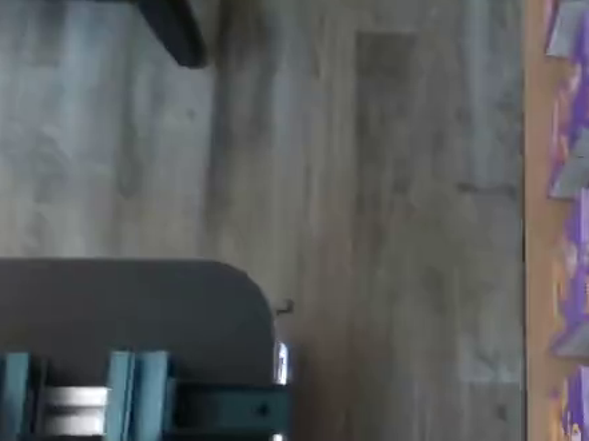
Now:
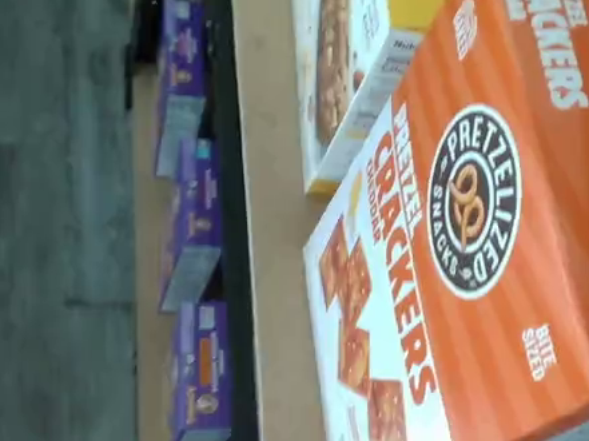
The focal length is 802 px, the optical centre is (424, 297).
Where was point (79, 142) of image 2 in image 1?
[470, 24]
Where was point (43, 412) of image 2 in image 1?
[439, 290]
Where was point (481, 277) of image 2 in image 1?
out of view
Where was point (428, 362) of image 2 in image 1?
out of view
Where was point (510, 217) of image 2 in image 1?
out of view
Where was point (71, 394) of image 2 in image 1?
[463, 275]
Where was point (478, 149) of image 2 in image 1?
out of view
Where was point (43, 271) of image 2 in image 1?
[438, 156]
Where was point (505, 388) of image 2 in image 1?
out of view
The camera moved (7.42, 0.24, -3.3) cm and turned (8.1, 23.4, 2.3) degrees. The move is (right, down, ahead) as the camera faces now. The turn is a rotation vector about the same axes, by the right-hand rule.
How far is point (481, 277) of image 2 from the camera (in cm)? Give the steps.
Match in image 1: out of view, so can't triangulate
Depth ≈ 23.0 cm
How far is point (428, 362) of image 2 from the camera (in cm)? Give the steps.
Match in image 1: out of view, so can't triangulate
Depth ≈ 26.5 cm
